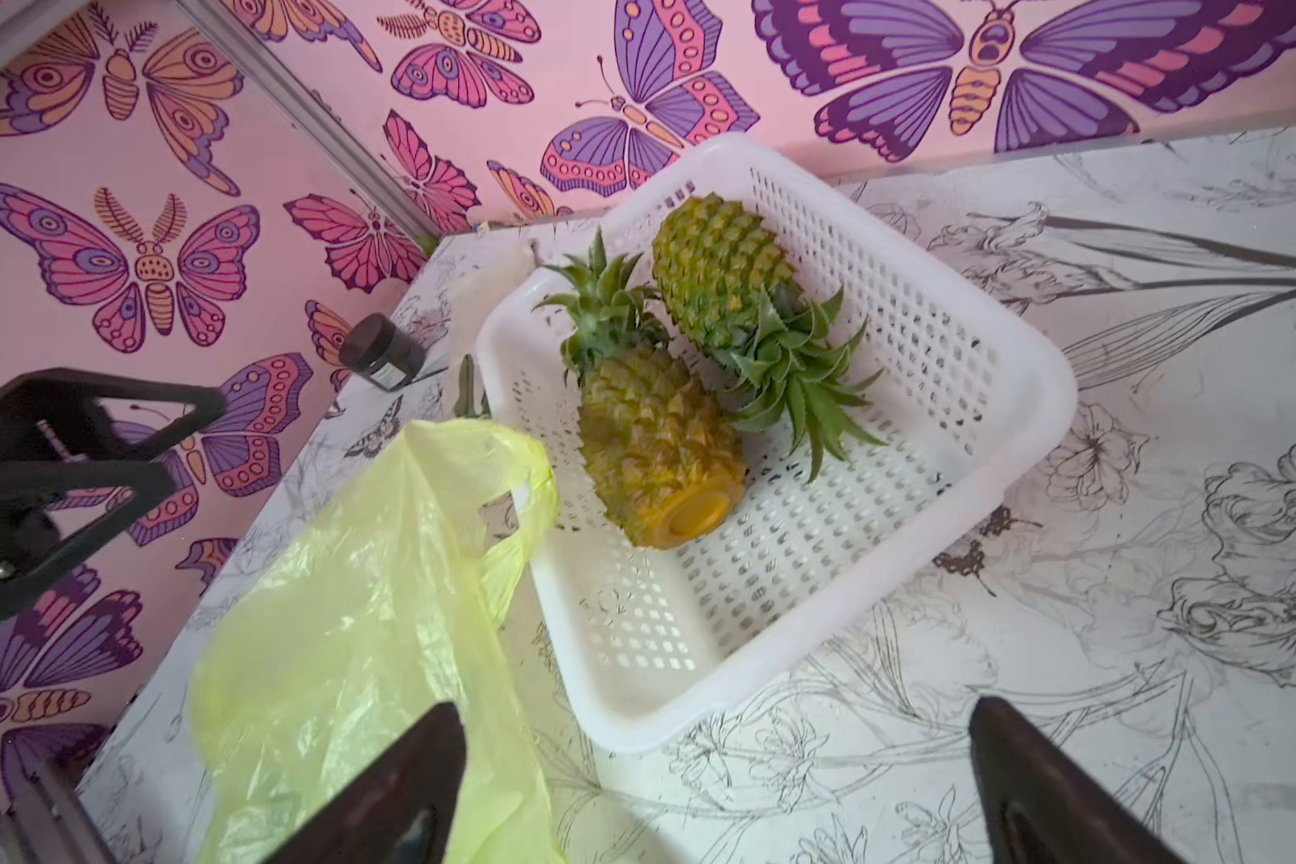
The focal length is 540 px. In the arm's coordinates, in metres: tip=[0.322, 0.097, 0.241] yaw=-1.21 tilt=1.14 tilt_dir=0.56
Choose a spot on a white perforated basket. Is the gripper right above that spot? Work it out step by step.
White perforated basket: at (677, 629)
Going straight down, the gripper lands at: (907, 812)
Offset right in the image ≈ -0.122 m
Offset up in the image ≈ 0.091 m
Image right, in the arm's axes = (cos(yaw), sin(yaw)) = (cos(-1.21), sin(-1.21)) = (0.353, -0.936)
Image up, in the arm's axes = (-sin(yaw), cos(yaw)) = (0.936, 0.353)
Move = offset right × image right + offset up × image up = -0.122 × (0.353, -0.936) + 0.091 × (0.936, 0.353) = (0.042, 0.146) m
Target = tip + move = (0.322, 0.097) + (0.042, 0.146) = (0.364, 0.243) m
Length of the move = √(0.042² + 0.146²) = 0.152 m
Lined up (within 0.02 m)? 0.152 ≥ 0.02, so no
